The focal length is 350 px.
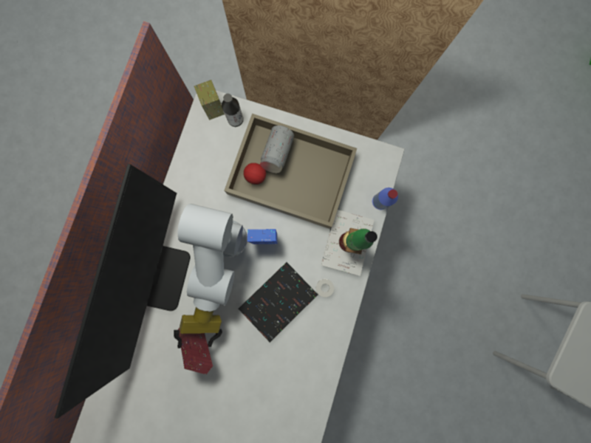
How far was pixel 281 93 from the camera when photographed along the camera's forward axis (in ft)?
6.467

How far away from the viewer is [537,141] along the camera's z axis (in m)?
2.241

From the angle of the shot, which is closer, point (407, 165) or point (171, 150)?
point (171, 150)

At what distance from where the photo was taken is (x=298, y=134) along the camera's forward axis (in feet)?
4.267

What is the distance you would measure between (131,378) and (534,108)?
2656 mm

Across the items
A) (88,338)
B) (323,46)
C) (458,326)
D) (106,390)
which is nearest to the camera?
(88,338)

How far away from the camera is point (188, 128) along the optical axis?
4.412 ft

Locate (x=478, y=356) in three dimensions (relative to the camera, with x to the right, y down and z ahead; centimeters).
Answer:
(107.6, 79.8, 208.7)

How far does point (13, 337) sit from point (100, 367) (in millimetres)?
1561

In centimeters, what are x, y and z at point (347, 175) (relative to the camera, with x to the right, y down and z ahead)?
(18.6, -16.5, 126.5)

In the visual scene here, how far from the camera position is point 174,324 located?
1.266 m

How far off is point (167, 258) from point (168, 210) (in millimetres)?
198

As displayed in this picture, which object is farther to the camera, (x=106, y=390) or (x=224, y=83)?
(x=224, y=83)

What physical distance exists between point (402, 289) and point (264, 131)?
131.6 cm

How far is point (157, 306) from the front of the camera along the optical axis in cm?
126.1

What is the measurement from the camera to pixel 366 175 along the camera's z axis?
134.3cm

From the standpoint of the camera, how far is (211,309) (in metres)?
1.063
